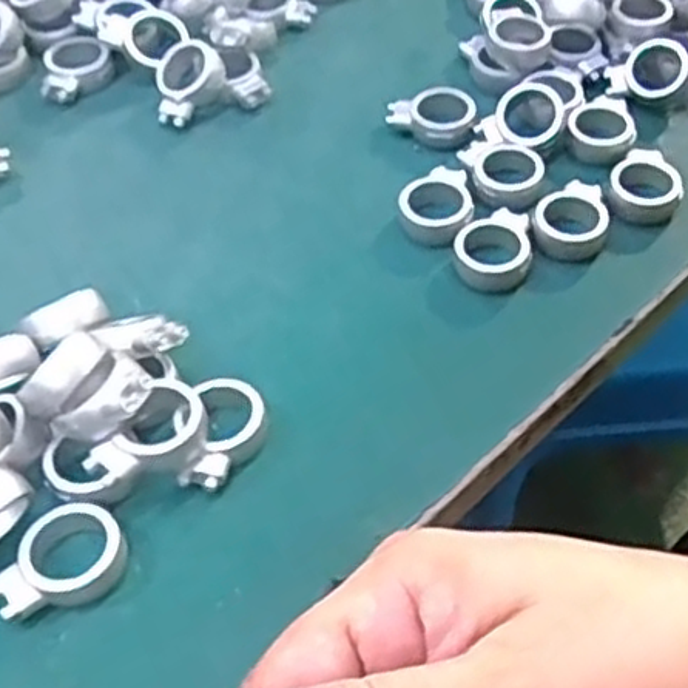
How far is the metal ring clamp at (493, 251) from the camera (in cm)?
33.0
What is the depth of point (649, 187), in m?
0.347
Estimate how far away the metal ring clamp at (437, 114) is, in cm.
37.2
